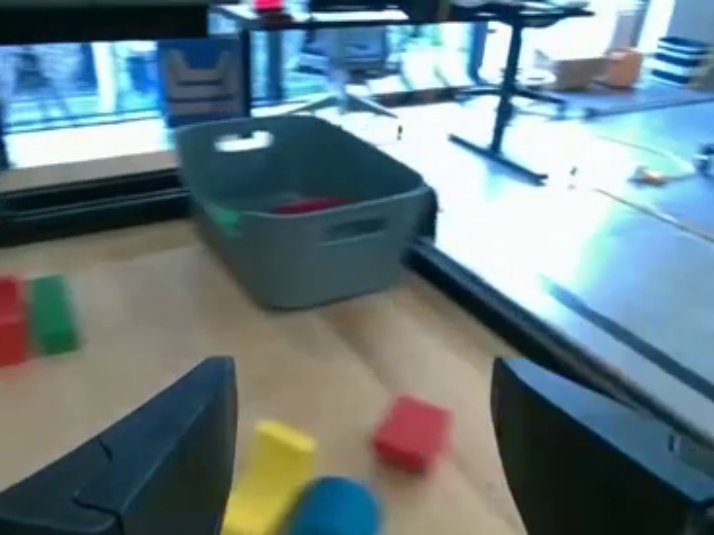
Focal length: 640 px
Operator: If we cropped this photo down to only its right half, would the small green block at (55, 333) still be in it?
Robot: no
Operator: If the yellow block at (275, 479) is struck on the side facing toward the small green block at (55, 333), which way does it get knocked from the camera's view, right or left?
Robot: right
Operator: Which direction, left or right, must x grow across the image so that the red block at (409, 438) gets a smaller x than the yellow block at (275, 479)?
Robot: left
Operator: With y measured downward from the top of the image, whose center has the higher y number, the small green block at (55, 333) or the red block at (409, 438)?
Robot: the red block
